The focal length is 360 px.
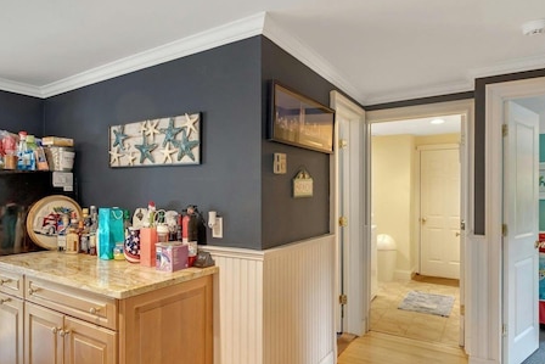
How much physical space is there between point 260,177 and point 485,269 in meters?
2.01

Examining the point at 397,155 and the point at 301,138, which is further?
the point at 397,155

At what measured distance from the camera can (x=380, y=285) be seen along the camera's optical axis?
5256mm

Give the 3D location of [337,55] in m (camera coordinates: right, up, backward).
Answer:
(0.44, 0.85, -2.53)

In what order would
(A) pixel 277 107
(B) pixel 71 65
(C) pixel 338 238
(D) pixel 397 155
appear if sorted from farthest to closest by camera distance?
(D) pixel 397 155 → (C) pixel 338 238 → (B) pixel 71 65 → (A) pixel 277 107

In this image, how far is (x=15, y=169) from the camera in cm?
236

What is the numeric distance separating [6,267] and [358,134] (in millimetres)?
2984

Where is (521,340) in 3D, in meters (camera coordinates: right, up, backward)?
(1.96, -1.26, -2.93)

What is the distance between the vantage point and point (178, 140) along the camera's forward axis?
2.24 meters

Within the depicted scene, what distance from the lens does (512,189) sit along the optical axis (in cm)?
284

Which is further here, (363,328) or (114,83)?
(363,328)

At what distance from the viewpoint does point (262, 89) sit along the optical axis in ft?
6.51

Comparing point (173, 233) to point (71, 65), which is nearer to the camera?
point (173, 233)

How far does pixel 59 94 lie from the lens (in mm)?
3004

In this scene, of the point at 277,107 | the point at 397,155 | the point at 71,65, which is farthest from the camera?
the point at 397,155

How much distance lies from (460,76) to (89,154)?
3.01 metres

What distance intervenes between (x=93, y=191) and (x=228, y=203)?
1328mm

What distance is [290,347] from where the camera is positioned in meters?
2.18

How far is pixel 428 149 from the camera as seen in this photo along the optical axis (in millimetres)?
5943

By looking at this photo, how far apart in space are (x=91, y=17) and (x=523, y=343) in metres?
3.83

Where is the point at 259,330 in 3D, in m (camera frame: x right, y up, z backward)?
(-0.07, -0.80, -1.91)

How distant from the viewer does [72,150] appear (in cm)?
282

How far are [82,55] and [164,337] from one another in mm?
1917
